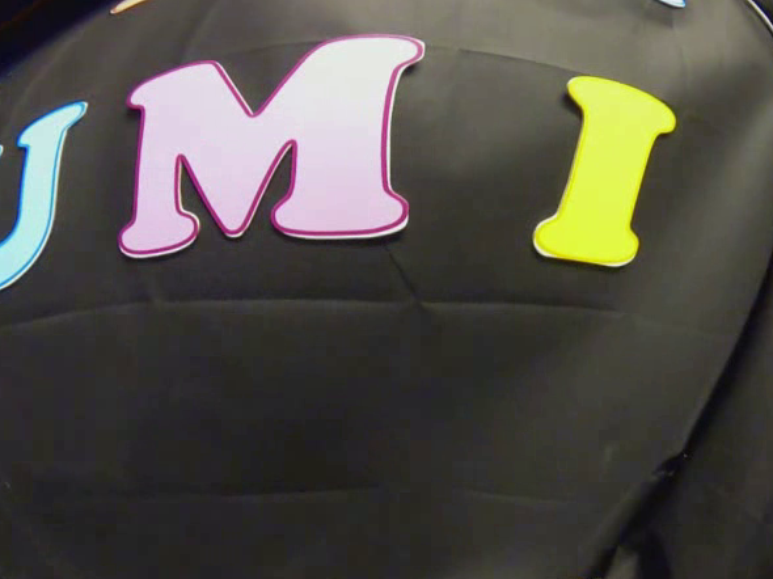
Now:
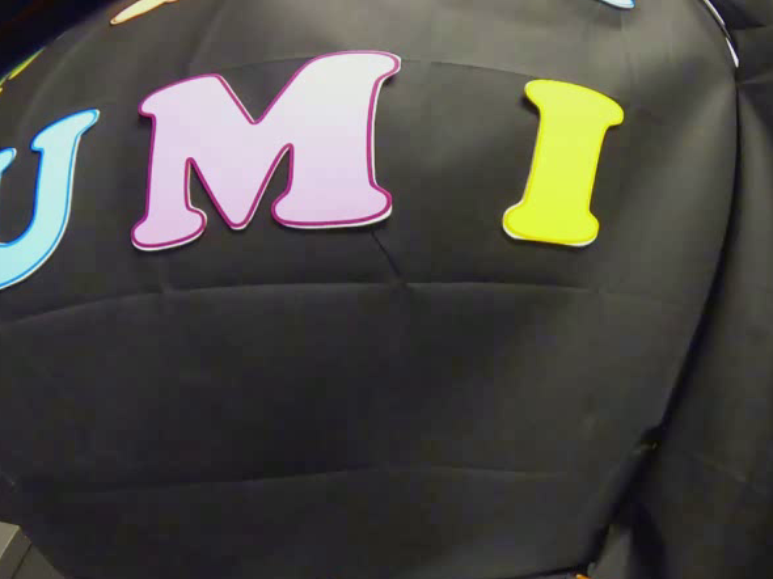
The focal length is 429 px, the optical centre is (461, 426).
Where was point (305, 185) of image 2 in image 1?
[310, 188]
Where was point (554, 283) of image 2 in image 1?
[585, 306]
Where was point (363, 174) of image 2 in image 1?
[376, 178]
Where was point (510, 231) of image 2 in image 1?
[540, 247]
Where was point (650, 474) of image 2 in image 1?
[663, 501]
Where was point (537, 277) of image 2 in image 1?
[567, 298]
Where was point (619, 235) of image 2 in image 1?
[659, 256]
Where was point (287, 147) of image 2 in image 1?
[290, 144]
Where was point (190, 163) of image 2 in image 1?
[181, 160]
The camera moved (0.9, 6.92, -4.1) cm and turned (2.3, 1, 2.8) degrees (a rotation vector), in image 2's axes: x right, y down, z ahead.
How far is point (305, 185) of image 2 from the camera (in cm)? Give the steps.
Match in image 1: (310, 188)
Lens distortion: too large to triangulate
Estimated depth ≈ 42.8 cm
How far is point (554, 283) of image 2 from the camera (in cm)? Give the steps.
Match in image 1: (585, 306)
Lens distortion: too large to triangulate
Estimated depth ≈ 57.9 cm
